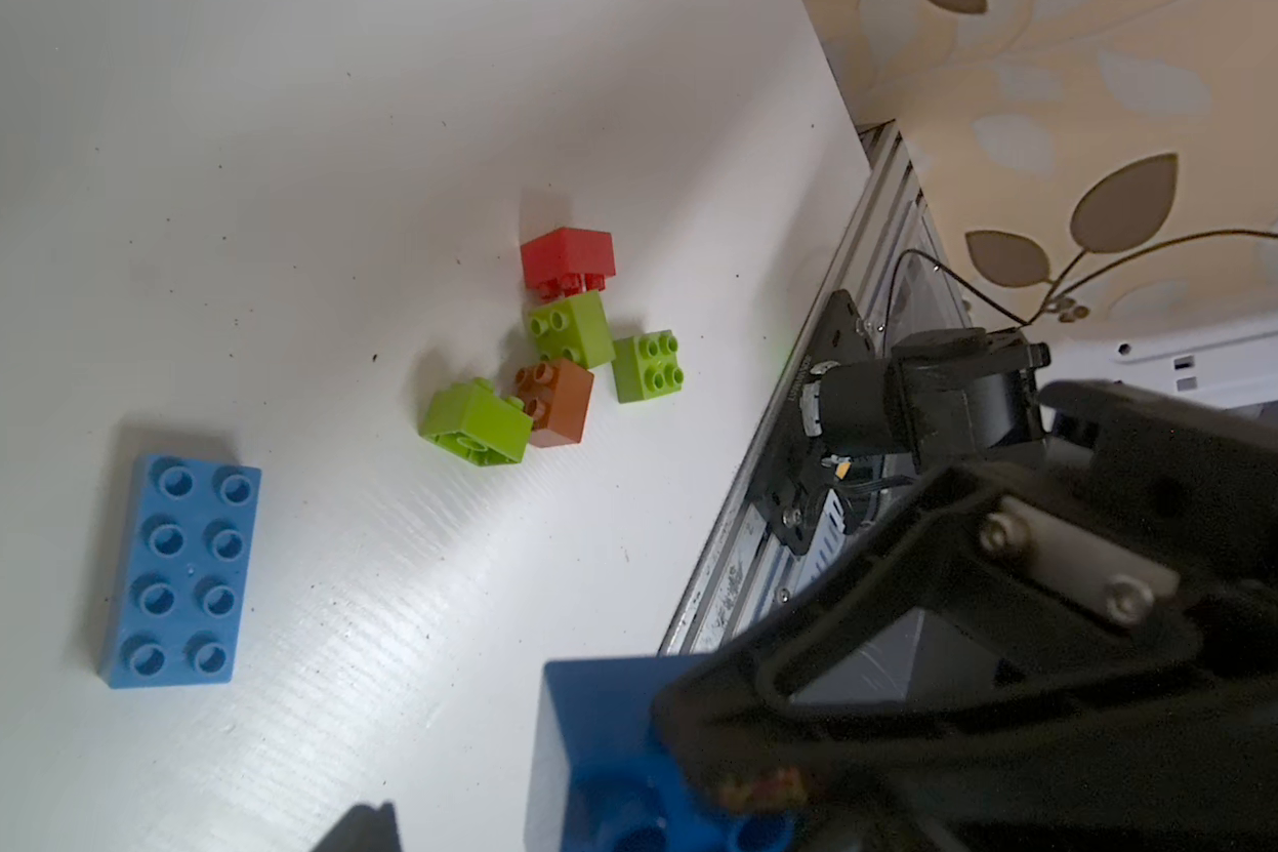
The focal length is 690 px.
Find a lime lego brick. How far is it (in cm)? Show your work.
Pixel: (477, 424)
Edges: (433, 397), (526, 446)
Size in pixels = √((526 − 433)² + (446 − 397)²) = 105 px
Real size ≈ 4.2 cm
Distance = focal length × real size ÷ size in pixels = 690 × 4.2 ÷ 105 = 27.6 cm
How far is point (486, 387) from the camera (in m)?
0.273
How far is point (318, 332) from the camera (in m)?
0.256
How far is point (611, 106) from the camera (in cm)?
37.3
